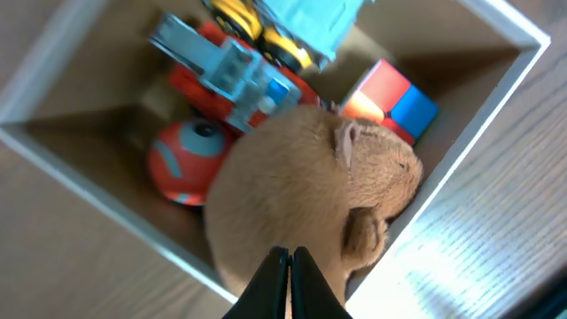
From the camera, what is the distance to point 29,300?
23.9 centimetres

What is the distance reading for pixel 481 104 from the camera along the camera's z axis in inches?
5.74

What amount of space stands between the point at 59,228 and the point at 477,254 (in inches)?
13.75

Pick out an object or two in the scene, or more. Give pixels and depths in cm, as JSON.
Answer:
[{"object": "red-and-blue block", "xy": [389, 93], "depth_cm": 17.6}, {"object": "red-and-blue vehicle", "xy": [236, 75], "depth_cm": 15.4}, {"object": "tan soft toy", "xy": [301, 195], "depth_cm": 12.3}, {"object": "orange ball", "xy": [182, 159], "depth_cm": 16.4}, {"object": "blue truck", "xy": [309, 18], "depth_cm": 16.3}]

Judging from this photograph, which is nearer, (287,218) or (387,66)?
(287,218)

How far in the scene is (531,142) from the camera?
23.4cm

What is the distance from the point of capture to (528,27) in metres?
0.13

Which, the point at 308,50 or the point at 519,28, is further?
the point at 308,50

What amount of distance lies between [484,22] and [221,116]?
0.15m

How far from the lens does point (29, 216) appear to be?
234mm

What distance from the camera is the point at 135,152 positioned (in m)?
0.22

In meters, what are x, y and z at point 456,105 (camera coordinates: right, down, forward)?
(0.101, -0.032, 0.168)

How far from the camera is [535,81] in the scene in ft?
0.76

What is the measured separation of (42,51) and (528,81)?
32.7 centimetres

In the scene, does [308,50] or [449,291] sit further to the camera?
[449,291]

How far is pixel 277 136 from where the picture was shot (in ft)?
0.42

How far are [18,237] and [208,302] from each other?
0.545 feet

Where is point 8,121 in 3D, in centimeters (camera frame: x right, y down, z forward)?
(-13.4, -1.8, 13.7)
